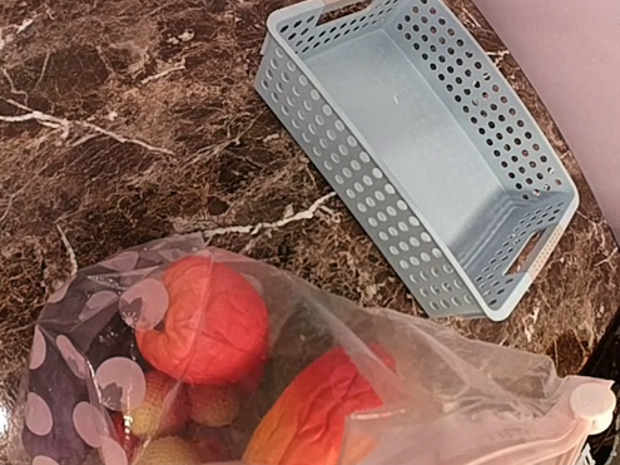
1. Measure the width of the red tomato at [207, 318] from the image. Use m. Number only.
0.053
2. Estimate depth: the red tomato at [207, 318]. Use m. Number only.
0.189
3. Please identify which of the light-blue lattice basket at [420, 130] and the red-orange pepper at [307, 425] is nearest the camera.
red-orange pepper
